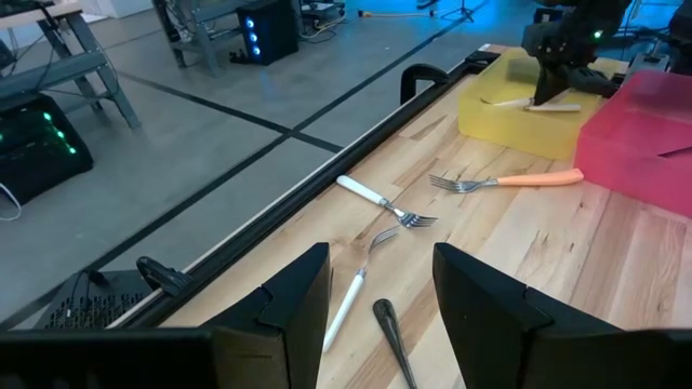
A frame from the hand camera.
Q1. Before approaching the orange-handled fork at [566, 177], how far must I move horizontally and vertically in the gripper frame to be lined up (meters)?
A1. 0.276 m right and 0.077 m down.

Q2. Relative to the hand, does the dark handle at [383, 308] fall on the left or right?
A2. Right.

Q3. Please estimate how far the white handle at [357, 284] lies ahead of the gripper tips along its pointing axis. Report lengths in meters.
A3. 0.223 m.

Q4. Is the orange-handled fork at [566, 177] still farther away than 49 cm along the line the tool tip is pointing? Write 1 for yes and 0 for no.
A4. 0

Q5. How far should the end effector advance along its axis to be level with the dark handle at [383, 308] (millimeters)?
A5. 196 mm.

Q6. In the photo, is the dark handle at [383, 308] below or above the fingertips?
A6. Below.

